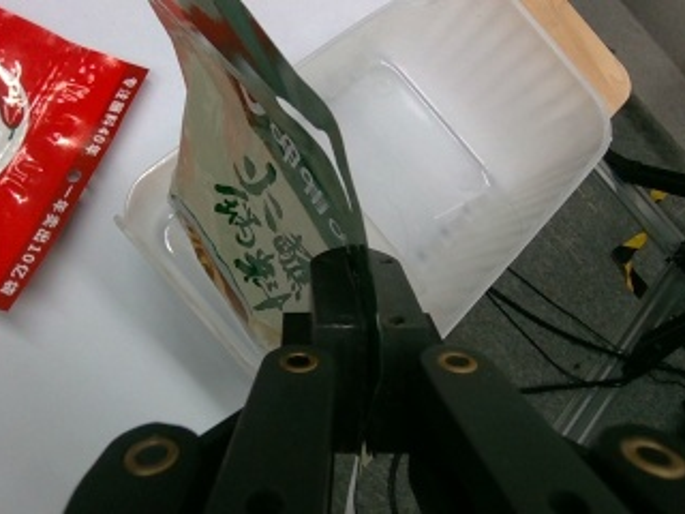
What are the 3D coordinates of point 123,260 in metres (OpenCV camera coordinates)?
(-0.121, 0.002, 0.248)

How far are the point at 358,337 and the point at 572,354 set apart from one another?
1.179 meters

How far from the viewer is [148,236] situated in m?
0.253

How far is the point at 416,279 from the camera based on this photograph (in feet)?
0.996

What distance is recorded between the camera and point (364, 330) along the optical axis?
0.083 m

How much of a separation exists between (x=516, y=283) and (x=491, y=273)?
950 mm

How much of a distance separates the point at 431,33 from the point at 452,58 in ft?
0.070

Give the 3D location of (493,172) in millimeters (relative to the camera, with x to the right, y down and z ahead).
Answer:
(105, -59, 332)

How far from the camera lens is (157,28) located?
0.925 feet

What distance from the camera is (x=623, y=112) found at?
4.263 feet

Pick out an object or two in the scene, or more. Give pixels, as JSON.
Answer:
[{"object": "green pouch", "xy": [260, 180]}, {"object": "clear bin", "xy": [546, 97]}]

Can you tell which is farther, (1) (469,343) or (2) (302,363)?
(1) (469,343)

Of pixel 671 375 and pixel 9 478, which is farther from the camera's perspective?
pixel 671 375

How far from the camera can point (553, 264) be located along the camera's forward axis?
45.15 inches

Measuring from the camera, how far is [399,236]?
307mm

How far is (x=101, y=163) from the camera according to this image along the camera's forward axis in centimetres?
25.4

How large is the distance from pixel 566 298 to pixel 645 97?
64.9 centimetres

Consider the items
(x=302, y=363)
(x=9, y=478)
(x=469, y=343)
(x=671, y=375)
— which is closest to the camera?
(x=302, y=363)
